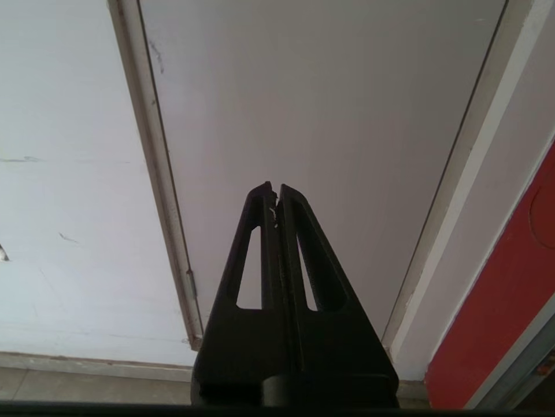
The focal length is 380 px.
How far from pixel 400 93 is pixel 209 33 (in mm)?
305

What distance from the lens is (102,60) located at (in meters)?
0.536

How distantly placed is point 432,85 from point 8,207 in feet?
2.659

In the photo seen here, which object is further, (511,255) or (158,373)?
(158,373)

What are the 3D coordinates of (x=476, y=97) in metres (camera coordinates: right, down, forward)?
(0.304, -0.171, 0.609)

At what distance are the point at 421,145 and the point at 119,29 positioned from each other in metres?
0.510

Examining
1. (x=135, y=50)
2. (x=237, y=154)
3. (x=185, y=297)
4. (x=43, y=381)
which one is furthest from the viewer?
(x=43, y=381)

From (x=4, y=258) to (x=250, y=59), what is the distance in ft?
2.401

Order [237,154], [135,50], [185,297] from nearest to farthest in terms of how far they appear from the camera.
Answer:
[135,50] → [237,154] → [185,297]

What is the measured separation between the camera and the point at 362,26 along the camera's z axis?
543mm

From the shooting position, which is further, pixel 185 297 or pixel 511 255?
pixel 185 297

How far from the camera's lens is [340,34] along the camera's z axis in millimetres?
549

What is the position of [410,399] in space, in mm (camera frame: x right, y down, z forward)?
(390, 566, 1142)

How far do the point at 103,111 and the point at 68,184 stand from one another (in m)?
0.182

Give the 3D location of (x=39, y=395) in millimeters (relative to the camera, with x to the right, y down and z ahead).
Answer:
(-725, 570, 1067)

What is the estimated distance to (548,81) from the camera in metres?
0.555

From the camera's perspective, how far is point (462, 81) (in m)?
0.593

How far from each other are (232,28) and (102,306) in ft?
2.442

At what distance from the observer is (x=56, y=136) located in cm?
61.3

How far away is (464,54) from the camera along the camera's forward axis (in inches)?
22.36

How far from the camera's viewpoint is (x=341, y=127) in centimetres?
64.1

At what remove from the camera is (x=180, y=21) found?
1.757 ft

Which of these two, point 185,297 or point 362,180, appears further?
point 185,297
